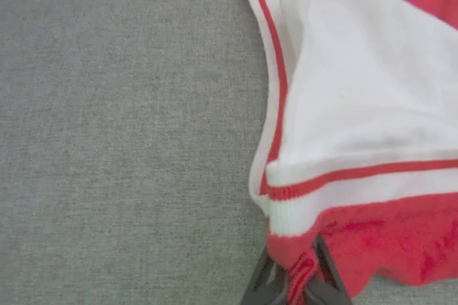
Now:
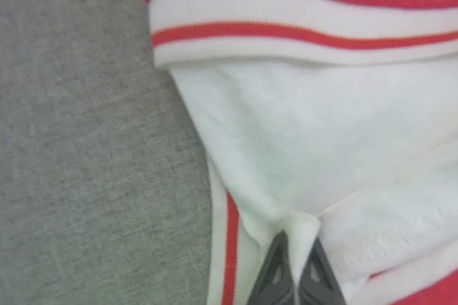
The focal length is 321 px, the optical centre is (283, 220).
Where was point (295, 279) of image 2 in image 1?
moved
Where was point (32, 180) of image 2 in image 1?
out of view
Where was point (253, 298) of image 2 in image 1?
on the gripper
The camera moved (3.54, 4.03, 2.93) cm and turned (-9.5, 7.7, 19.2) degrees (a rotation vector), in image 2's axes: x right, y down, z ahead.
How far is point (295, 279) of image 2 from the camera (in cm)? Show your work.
In image 1: it moved, so can't triangulate
Depth by eye: about 8.2 cm
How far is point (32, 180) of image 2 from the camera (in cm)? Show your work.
In image 1: out of view, so can't triangulate
Depth by eye: about 9.4 cm
